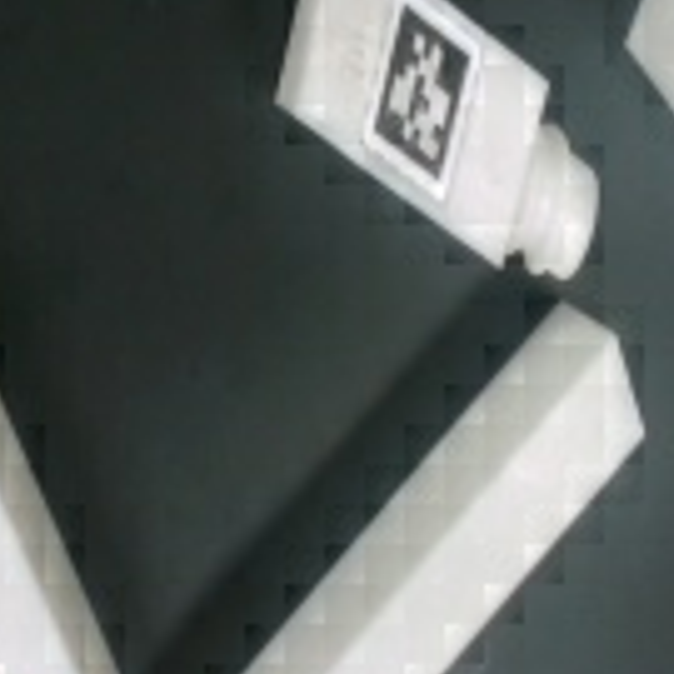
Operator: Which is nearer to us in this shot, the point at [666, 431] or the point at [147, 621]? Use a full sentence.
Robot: Between the point at [666, 431] and the point at [147, 621], the lens is nearest to the point at [147, 621].
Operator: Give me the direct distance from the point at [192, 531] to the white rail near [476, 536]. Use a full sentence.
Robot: Going straight from the point at [192, 531] to the white rail near [476, 536] covers 84 millimetres.
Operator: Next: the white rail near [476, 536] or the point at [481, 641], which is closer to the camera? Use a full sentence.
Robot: Of the white rail near [476, 536] and the point at [481, 641], the camera is closer to the white rail near [476, 536].
